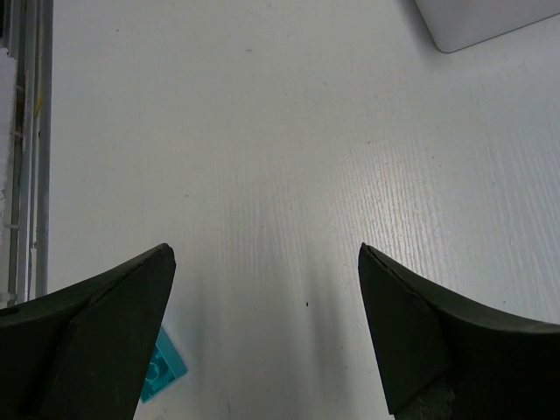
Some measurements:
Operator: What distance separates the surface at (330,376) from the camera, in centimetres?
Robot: 25.1 centimetres.
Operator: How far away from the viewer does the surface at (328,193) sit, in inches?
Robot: 10.9 inches.
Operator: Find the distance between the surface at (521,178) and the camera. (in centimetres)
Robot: 25.7 centimetres.
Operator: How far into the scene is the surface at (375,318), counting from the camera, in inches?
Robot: 4.9 inches.
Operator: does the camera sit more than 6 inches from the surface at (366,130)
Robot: Yep.
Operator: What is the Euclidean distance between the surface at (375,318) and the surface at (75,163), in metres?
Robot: 0.311 metres.
